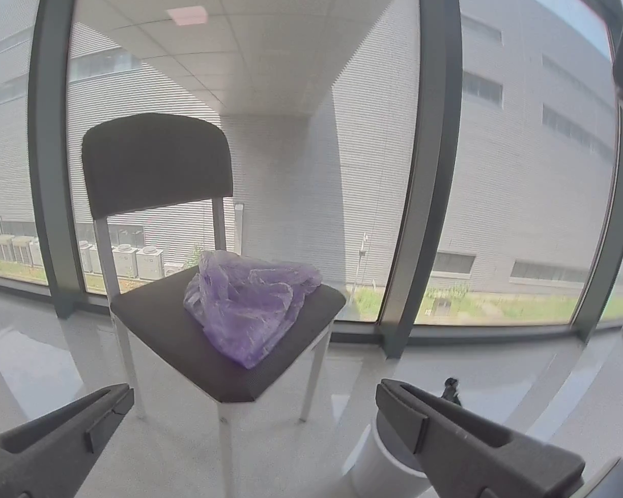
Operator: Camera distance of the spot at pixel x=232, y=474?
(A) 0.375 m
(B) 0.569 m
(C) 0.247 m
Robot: (A) 0.375 m
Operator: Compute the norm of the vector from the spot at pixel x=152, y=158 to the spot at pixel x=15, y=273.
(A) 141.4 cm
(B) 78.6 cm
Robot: (A) 141.4 cm
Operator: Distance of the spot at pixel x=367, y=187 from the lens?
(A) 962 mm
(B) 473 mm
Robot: (A) 962 mm
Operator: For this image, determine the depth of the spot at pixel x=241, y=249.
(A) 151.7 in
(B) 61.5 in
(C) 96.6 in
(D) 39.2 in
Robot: (D) 39.2 in
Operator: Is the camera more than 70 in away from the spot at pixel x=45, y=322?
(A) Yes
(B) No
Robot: (B) No
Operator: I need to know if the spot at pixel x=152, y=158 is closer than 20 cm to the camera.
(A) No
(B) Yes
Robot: (A) No
